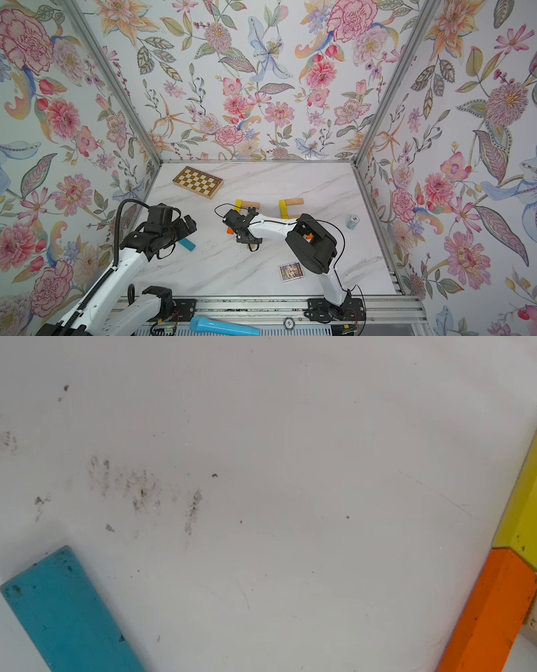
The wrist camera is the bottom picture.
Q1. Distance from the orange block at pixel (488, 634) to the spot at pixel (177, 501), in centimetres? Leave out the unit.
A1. 18.4

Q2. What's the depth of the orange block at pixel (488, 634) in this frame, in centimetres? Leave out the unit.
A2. 25.4

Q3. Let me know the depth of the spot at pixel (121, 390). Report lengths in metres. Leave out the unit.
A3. 0.209

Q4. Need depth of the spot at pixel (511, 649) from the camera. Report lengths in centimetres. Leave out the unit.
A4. 27.9

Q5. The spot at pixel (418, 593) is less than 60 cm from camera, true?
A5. yes

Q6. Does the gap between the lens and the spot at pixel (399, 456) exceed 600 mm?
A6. no

